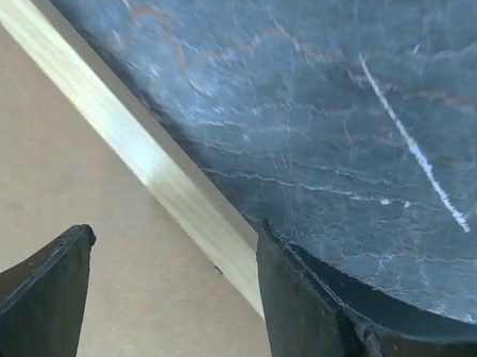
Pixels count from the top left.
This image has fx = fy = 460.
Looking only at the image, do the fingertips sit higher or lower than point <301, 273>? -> higher
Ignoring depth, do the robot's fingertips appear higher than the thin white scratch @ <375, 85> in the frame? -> no
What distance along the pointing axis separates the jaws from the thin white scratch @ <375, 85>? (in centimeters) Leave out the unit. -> 4.0
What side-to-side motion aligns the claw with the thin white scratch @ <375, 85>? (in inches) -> right 2.7
